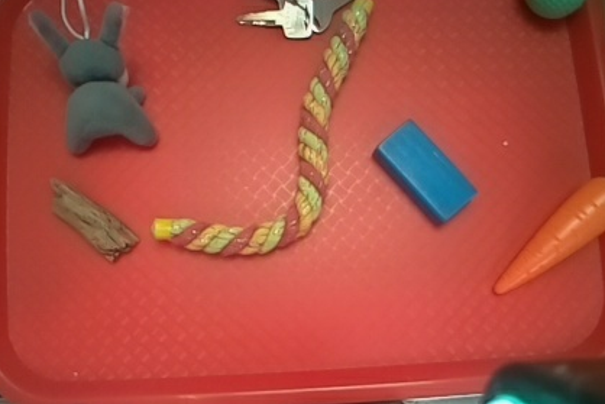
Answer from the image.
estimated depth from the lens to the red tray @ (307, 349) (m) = 0.314
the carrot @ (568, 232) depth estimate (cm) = 30.6
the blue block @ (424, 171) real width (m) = 0.035
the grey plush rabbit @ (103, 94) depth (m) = 0.307
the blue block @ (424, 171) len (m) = 0.067
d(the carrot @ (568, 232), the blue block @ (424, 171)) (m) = 0.102
